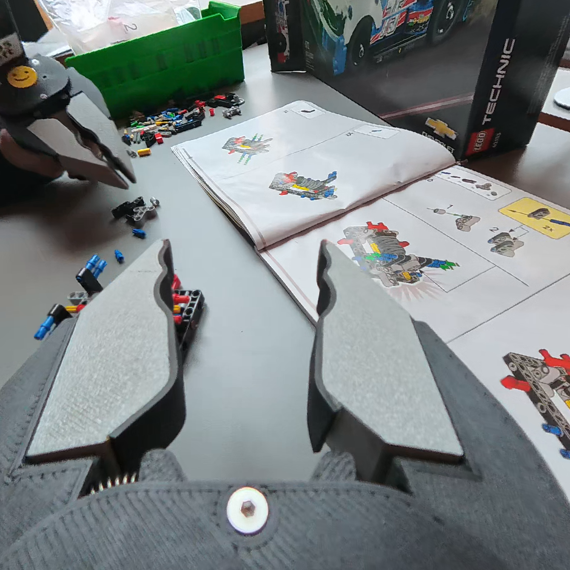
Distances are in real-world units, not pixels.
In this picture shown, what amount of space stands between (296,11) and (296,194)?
0.40 metres

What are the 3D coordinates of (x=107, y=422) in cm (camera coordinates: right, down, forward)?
(-3.4, 2.6, 6.3)

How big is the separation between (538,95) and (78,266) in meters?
0.41

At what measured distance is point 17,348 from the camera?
0.23 m

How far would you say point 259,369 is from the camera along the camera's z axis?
0.20 meters

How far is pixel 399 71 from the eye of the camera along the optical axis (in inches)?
13.84

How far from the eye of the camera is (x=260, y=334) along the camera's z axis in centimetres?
21.6

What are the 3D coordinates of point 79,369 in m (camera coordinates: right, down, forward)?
(-0.046, 0.019, 0.072)

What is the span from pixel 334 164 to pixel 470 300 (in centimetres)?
18.5

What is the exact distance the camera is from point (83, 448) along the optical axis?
0.191 feet

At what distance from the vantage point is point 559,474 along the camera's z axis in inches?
5.95

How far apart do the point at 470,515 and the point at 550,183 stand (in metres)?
0.30

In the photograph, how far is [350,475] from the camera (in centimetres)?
6.0

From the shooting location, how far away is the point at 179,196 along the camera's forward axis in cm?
34.6

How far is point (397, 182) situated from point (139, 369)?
0.27 metres

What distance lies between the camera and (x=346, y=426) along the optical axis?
70 millimetres

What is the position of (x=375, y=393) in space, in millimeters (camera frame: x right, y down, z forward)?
(18, 23, 75)
